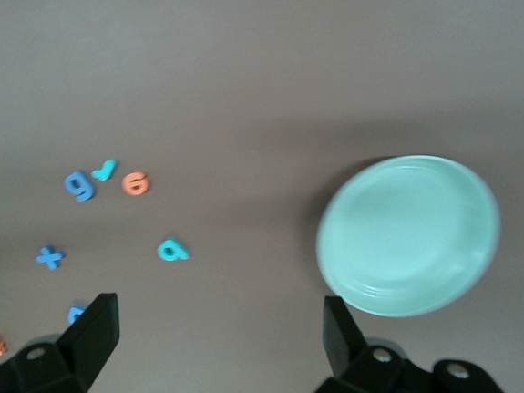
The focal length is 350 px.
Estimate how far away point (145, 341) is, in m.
0.461
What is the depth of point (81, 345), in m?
0.116
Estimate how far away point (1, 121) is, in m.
0.380
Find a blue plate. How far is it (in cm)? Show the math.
Location: (407, 231)
Edges: (317, 235), (498, 235)
Span in pixels = 498 - 317 = 181 px
Physical span ≈ 20.2 cm
Distance = focal length · physical span / span in pixels = 350 · 20.2 / 181 = 39.1 cm
